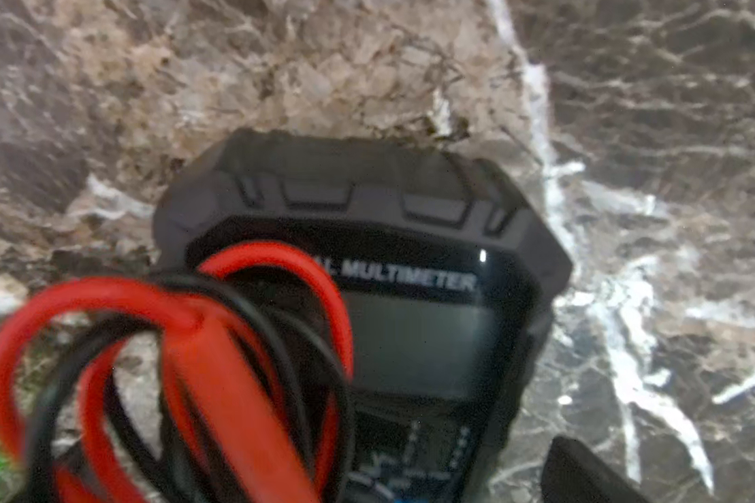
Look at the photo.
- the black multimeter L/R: right
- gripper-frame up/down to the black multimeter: 5 cm up
